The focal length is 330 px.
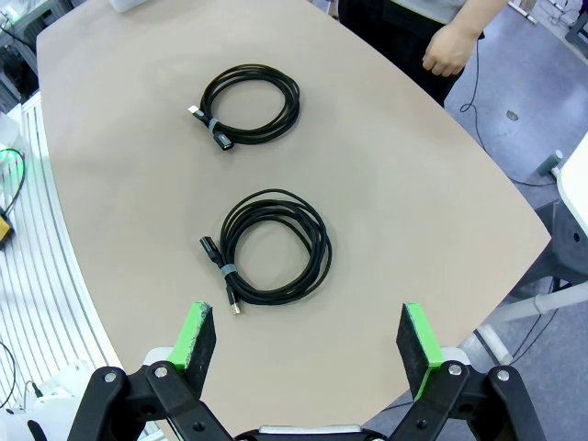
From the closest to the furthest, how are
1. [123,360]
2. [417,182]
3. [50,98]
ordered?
[123,360]
[417,182]
[50,98]

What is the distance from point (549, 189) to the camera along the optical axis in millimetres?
1374

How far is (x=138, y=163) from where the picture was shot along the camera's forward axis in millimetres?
458

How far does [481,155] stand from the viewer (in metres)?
0.448

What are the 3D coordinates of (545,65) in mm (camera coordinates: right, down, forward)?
(1832, -1202, 1725)

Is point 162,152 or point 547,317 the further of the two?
point 547,317

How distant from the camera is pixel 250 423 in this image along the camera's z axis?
0.336 m

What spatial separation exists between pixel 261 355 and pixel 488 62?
2.227m

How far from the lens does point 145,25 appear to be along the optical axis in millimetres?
588

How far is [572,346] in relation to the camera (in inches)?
43.77

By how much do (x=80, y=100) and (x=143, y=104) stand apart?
0.544 ft

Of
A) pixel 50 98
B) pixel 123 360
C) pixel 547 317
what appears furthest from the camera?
pixel 547 317

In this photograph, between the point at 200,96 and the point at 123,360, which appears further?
the point at 200,96

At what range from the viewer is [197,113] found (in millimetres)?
456

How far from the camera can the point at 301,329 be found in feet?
1.227

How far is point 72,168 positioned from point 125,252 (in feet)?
0.666

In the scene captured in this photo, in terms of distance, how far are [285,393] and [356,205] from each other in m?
0.249

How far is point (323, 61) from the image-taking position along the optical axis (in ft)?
1.695

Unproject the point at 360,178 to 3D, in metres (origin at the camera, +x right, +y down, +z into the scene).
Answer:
(0.087, -0.068, 0.438)

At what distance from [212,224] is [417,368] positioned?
1.165 feet

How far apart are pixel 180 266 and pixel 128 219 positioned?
11.2 centimetres

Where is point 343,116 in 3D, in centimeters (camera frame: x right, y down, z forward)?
(7.1, -16.9, 47.4)

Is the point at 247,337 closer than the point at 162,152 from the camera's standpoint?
Yes
